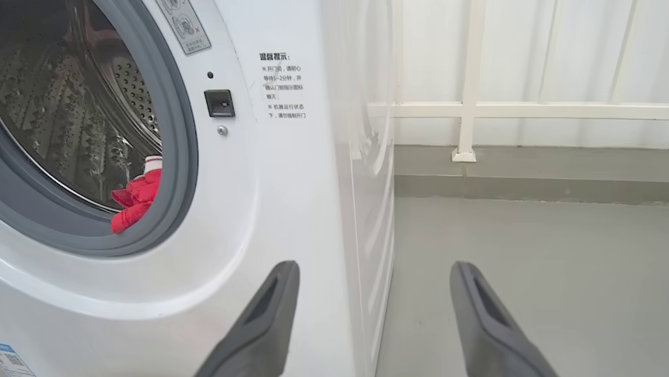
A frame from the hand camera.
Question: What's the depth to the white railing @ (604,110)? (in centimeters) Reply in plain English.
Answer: Maybe 94.6 cm.

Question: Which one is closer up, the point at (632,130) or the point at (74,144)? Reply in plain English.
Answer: That would be the point at (74,144).

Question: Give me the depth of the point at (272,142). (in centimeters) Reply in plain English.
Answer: I'd say 29.4 cm.

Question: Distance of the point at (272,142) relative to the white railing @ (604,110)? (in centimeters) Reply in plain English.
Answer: Approximately 100.6 cm.

